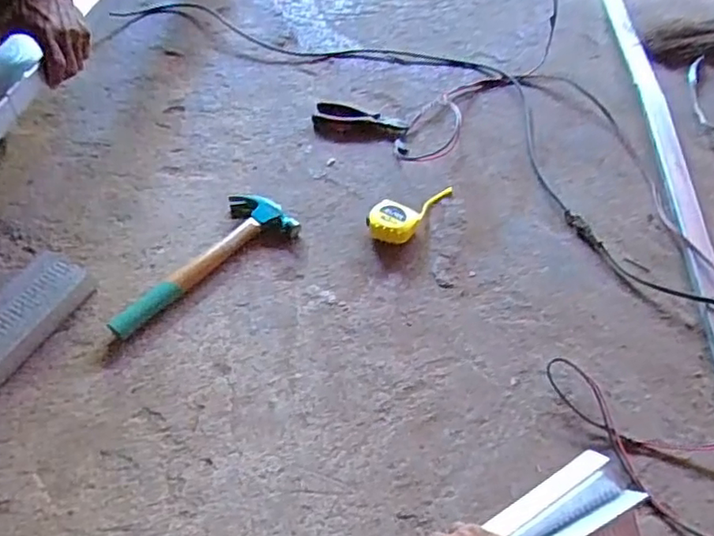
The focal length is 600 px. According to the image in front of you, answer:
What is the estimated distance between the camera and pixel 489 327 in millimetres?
767

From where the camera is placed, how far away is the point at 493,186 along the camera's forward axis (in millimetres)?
907

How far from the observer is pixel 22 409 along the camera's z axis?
68.5 cm

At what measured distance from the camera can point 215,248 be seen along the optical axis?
791 mm

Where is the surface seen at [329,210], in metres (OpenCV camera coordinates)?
(-0.039, -0.082, 0.868)

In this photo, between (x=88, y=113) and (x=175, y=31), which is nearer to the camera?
(x=88, y=113)

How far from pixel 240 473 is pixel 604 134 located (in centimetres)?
74.9

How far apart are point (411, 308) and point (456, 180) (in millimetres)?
237

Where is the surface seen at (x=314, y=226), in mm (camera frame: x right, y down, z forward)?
(-59, -58, 852)

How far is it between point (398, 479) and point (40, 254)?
0.552 metres

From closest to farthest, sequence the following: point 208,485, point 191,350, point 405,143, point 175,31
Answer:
1. point 208,485
2. point 191,350
3. point 405,143
4. point 175,31

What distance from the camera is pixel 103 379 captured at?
2.326 feet

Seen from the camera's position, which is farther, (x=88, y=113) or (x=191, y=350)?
(x=88, y=113)

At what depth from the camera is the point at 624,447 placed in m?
0.674

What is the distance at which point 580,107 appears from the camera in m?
0.996

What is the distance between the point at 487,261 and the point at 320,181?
0.899ft

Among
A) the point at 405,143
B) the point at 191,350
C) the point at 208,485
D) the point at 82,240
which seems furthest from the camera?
the point at 405,143

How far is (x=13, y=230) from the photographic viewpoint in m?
0.837

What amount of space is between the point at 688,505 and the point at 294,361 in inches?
18.36

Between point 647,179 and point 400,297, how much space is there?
432 mm

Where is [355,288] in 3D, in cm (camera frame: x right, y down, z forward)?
(-0.1, 2.8, 79.8)

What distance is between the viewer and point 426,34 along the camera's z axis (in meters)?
1.121

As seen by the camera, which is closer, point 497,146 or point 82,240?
point 82,240
